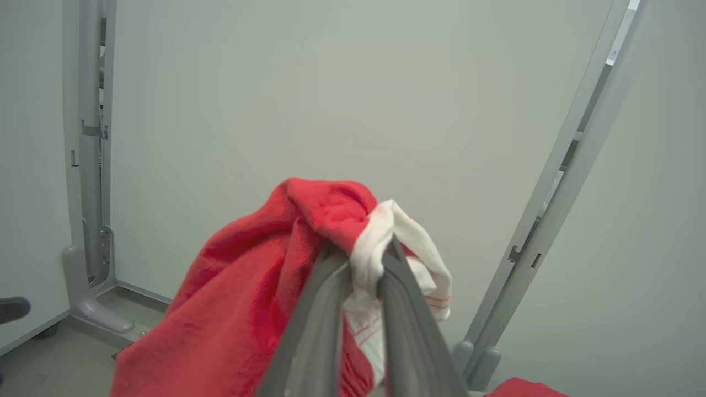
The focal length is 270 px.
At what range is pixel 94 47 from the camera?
53.4cm

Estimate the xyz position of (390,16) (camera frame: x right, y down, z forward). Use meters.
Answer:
(0.070, -0.334, 0.489)

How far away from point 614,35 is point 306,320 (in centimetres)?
69.6

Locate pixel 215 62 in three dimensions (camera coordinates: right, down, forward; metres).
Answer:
(-0.284, -0.281, 0.549)

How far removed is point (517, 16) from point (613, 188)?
1.275ft

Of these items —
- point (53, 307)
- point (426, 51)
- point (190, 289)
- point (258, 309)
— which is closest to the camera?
point (258, 309)

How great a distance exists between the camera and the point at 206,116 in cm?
58.8

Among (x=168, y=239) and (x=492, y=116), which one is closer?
(x=492, y=116)

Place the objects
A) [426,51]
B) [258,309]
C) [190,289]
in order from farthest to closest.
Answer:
[426,51] > [190,289] > [258,309]

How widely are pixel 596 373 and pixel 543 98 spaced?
2.204 ft

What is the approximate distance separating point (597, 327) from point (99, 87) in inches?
49.57

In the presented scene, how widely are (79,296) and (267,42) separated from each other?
722 millimetres

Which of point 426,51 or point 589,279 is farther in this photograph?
point 589,279

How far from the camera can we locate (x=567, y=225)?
1.826 ft

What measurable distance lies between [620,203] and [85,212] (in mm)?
1193

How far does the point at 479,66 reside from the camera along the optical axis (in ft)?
1.634

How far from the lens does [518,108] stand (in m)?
0.511

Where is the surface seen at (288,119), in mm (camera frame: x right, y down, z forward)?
(-135, -165, 567)

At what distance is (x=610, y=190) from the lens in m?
0.526

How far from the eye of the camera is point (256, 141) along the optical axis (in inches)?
23.25

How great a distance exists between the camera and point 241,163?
0.608 m

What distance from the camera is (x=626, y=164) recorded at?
51.0cm

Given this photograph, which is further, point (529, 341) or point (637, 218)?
point (529, 341)
